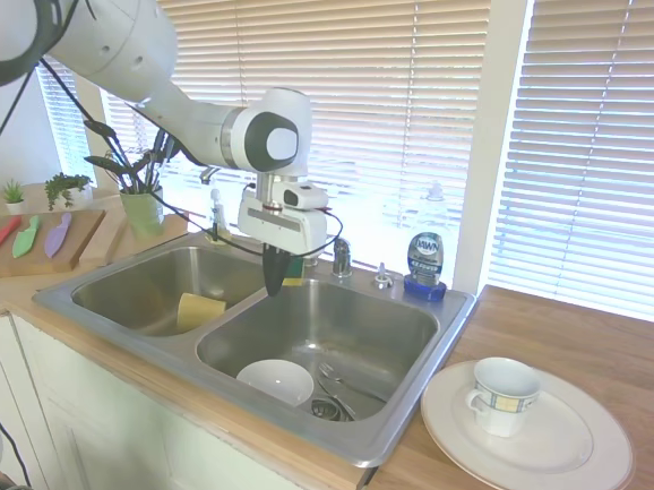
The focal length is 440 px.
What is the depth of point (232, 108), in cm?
64.5
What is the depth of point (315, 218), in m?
0.700
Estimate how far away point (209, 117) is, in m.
0.649
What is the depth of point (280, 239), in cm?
75.1
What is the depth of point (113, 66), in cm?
42.7
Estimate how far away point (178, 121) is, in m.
0.637
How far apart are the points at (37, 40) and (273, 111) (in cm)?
36.3
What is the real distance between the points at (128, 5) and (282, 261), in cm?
46.0
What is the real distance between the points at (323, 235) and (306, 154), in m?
0.136
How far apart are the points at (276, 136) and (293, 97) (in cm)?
8.8
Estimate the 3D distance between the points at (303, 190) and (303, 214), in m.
0.043
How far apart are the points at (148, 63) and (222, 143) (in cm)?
19.7
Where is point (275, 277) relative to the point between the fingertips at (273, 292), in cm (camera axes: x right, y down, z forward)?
0.5, -2.8, -2.7
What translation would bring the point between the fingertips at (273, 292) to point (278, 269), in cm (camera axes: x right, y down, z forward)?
1.1, -4.2, -3.1
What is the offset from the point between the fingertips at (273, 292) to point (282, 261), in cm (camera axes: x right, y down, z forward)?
1.8, -5.6, -3.5
